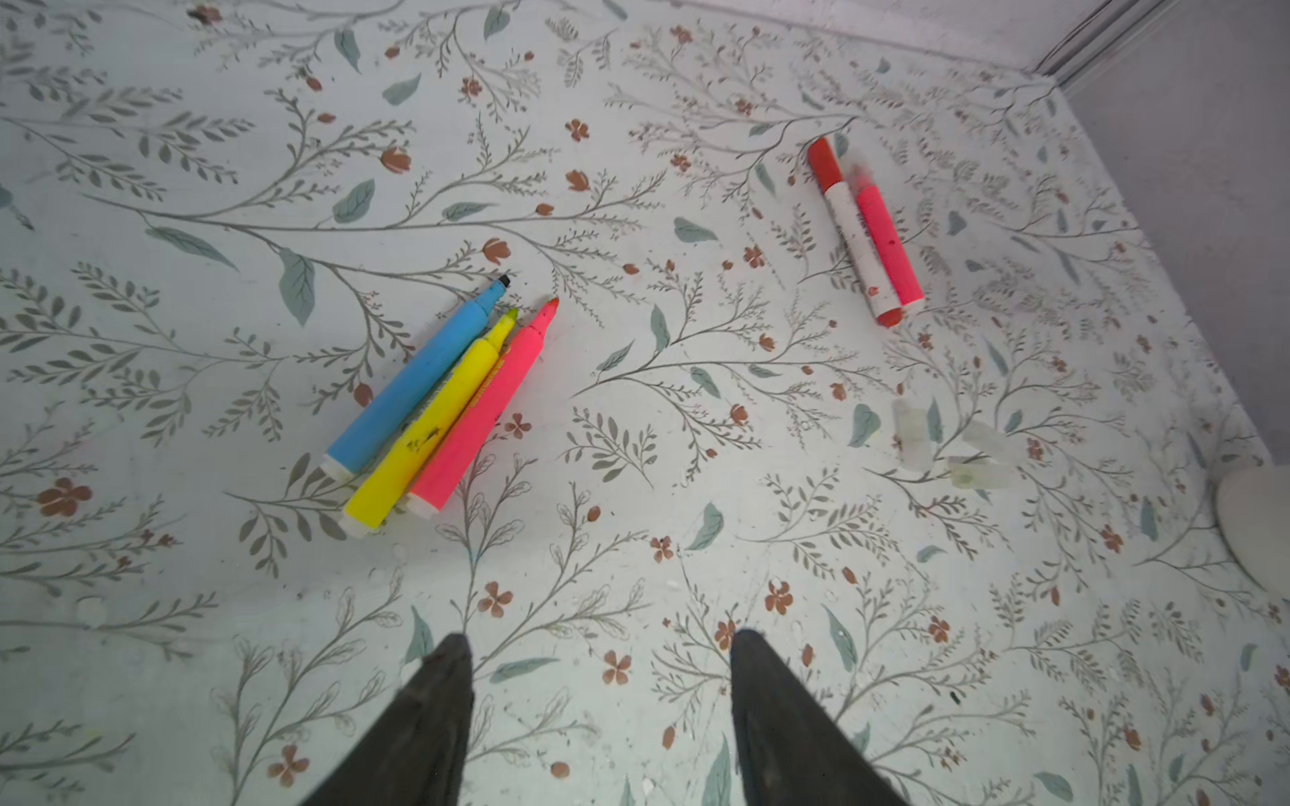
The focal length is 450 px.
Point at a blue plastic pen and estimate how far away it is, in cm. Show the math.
Pixel: (356, 449)
Endpoints: (330, 476), (509, 280)
Apparent span = sqrt((509 - 330)^2 + (476 - 280)^2) = 265 px
Physical span ≈ 11.9 cm
Distance from the camera = focal length * physical span / apparent span = 450 * 11.9 / 265 = 20.2 cm
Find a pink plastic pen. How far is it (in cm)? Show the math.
Pixel: (432, 491)
Endpoints: (416, 514), (557, 299)
Apparent span = sqrt((557 - 416)^2 + (514 - 299)^2) = 257 px
Physical span ≈ 12.1 cm
Distance from the camera = focal length * physical span / apparent span = 450 * 12.1 / 257 = 21.2 cm
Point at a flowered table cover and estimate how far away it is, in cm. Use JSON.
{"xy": [275, 174], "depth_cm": 23.5}
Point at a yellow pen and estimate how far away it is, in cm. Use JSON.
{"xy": [418, 440], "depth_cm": 19.9}
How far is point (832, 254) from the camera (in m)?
0.332
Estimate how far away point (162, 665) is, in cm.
16.5
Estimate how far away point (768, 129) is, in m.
0.356
